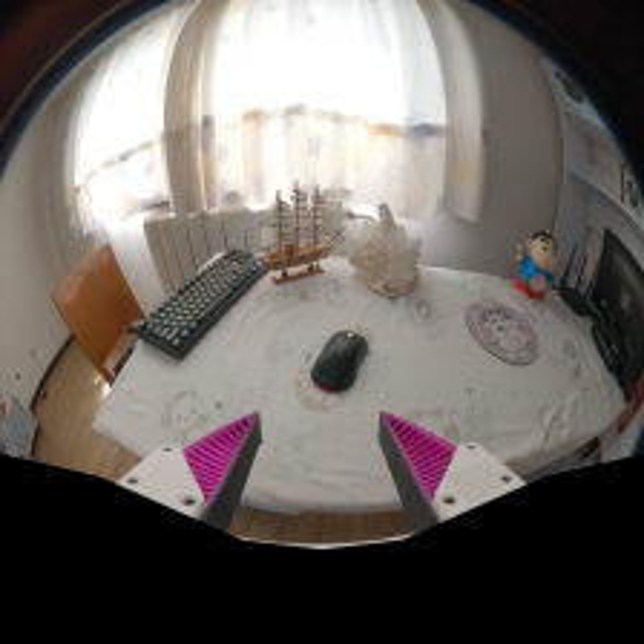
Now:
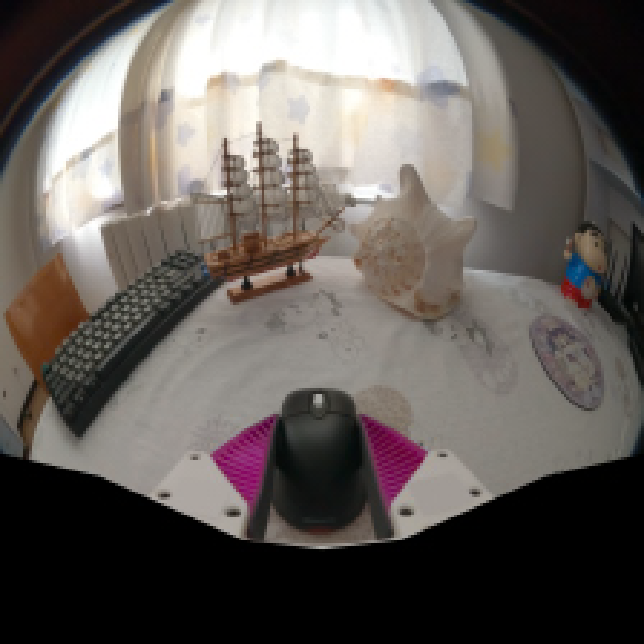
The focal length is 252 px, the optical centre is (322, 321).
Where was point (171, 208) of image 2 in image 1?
[213, 213]
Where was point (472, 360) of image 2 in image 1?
[415, 319]
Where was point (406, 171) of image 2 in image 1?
[383, 207]
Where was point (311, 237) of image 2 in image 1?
[324, 246]
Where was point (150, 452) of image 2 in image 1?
[239, 357]
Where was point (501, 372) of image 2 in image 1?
[433, 327]
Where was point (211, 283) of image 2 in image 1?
[262, 271]
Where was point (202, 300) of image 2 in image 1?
[256, 282]
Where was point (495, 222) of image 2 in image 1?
[466, 230]
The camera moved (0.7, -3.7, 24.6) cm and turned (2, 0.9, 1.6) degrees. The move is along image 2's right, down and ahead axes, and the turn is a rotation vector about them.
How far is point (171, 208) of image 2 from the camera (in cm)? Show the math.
Same point in image 1: (213, 213)
Lens distortion: too large to triangulate
Estimated depth: about 54.8 cm
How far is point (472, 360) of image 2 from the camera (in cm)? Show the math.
Same point in image 1: (415, 319)
Lens distortion: too large to triangulate
Estimated depth: about 25.8 cm
